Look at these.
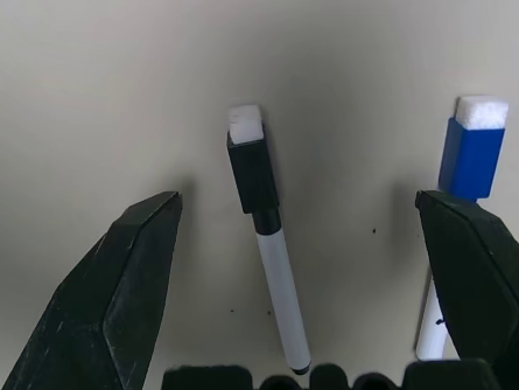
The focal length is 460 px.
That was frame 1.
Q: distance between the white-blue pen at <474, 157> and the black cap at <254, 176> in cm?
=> 6
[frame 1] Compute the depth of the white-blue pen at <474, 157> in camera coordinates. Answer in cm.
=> 13
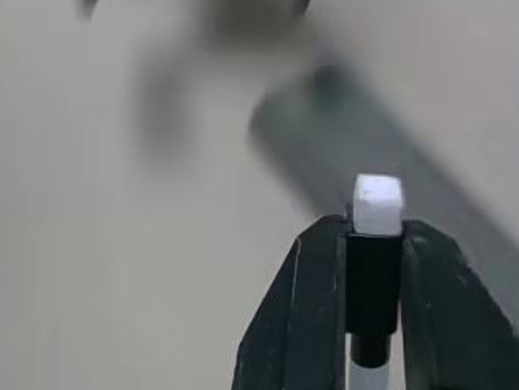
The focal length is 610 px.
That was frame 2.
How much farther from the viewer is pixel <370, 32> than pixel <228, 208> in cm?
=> 6
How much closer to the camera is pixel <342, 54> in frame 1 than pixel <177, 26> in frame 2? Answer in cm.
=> 19
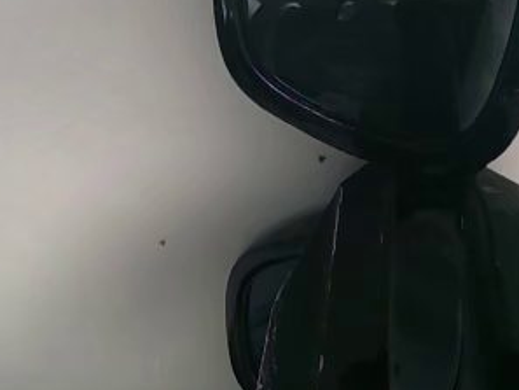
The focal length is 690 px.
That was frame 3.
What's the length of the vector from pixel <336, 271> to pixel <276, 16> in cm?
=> 4
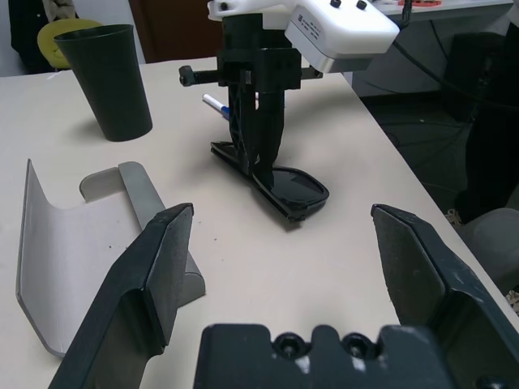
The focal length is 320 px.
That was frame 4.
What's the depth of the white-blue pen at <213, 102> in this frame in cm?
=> 45
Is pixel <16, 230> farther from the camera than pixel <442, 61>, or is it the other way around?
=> pixel <442, 61>
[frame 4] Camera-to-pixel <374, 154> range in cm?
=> 31
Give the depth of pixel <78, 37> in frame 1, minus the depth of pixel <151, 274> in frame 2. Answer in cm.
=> -13
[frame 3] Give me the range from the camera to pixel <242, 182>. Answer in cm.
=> 14
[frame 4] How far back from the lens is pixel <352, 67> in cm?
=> 17
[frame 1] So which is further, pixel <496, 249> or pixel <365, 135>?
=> pixel <365, 135>
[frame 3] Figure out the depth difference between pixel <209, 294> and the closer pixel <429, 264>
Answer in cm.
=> 4
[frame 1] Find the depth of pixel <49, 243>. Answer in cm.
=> 15
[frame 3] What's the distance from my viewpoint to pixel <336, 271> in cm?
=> 9
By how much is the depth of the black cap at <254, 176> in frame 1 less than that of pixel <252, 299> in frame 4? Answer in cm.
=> 6
